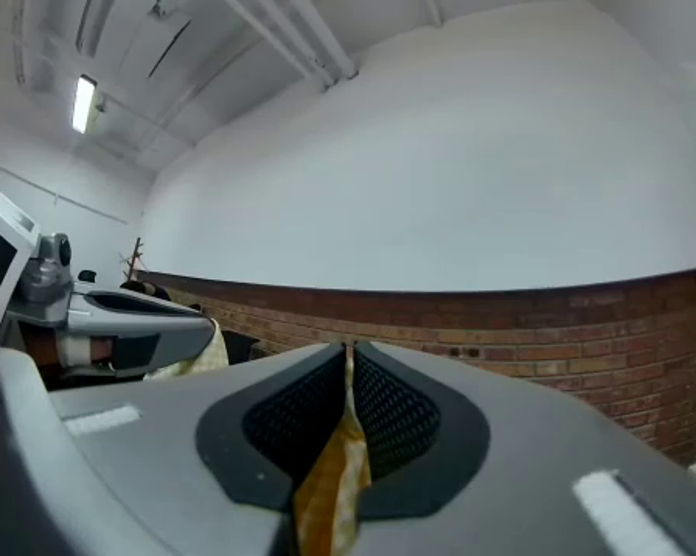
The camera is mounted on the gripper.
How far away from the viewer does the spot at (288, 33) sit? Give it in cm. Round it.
88cm
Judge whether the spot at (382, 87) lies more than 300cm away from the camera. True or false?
false
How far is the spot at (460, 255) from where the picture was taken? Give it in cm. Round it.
77cm
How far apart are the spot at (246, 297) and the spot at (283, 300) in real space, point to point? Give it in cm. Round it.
35cm
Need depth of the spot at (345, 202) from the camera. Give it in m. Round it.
1.05m
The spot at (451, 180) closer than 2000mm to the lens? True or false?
true
